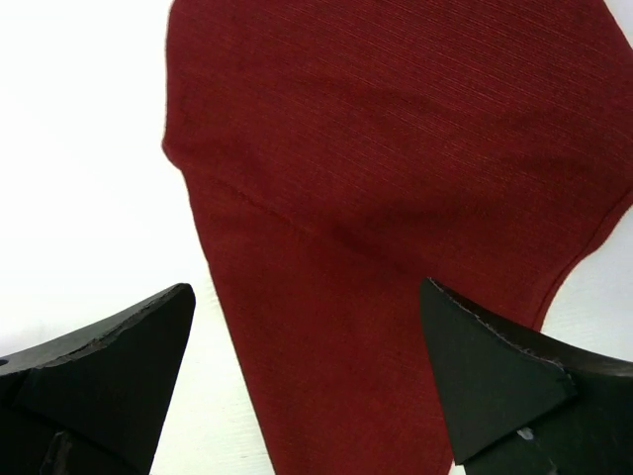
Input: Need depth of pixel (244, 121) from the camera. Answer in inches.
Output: ~9.1 inches
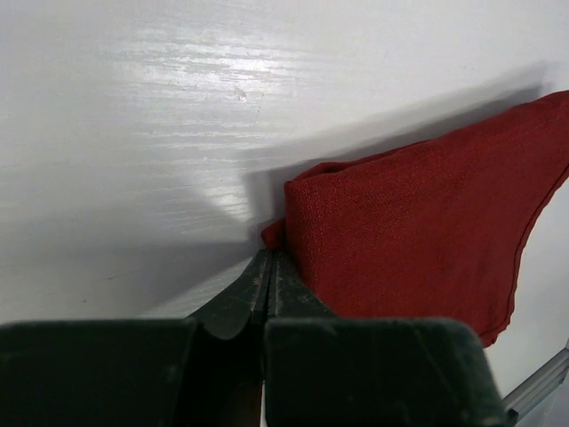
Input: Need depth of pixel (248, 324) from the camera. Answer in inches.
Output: ~2.9 inches
